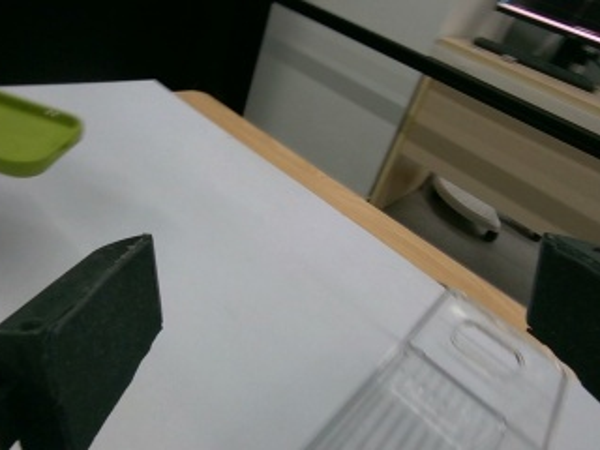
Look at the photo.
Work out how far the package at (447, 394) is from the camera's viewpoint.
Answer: 32.4 centimetres.
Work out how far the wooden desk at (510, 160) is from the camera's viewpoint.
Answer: 130.2 centimetres.
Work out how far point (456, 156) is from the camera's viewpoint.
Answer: 141.8 centimetres.
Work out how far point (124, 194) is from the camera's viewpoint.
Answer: 41.6 centimetres.
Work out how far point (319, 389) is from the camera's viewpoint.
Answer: 29.8 centimetres.
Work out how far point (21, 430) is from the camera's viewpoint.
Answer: 6.2 centimetres.
